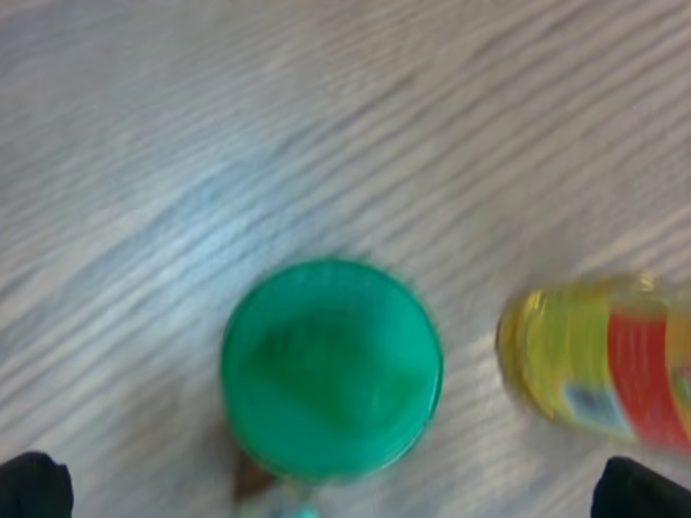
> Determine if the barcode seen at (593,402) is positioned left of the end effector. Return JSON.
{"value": false}
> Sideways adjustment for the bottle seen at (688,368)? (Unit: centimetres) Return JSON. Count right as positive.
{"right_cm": 9.7}
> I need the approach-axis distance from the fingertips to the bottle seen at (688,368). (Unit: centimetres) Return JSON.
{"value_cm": 4.6}
